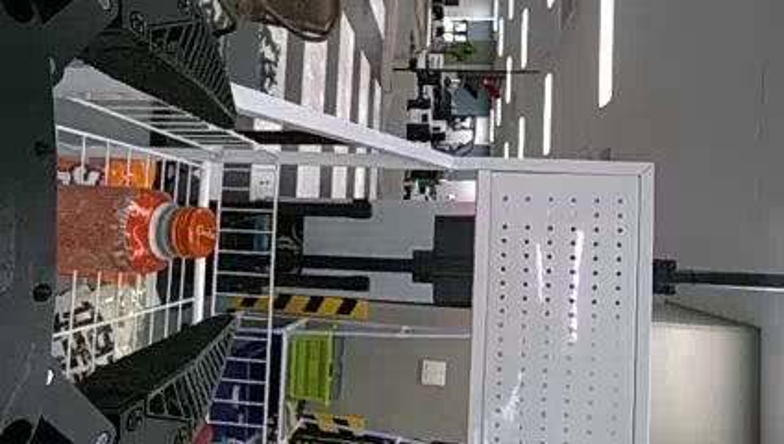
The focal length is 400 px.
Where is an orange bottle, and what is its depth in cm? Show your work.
Pixel: (110, 232)
Edge pixels: (137, 189), (137, 274)
Apparent size = 274 - 189 = 85 px
Real size ≈ 5.9 cm
Depth = focal length * real size / apparent size = 400 * 5.9 / 85 = 27.8 cm
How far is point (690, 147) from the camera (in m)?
2.535
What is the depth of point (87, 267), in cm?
27.8
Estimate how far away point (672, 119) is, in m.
2.759
